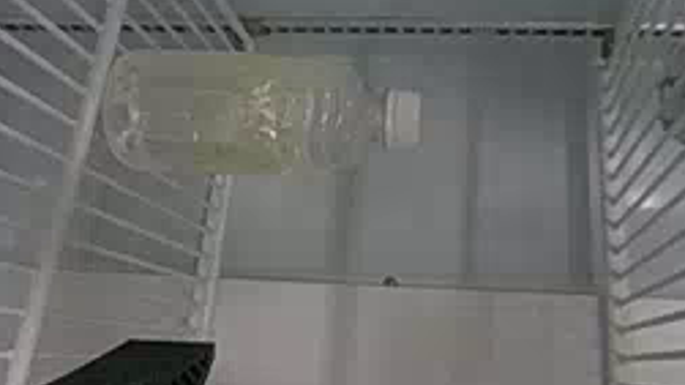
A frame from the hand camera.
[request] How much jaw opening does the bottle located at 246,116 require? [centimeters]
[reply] 5.8
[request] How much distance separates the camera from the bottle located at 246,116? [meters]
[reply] 0.280
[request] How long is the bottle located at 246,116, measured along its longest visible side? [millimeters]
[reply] 152
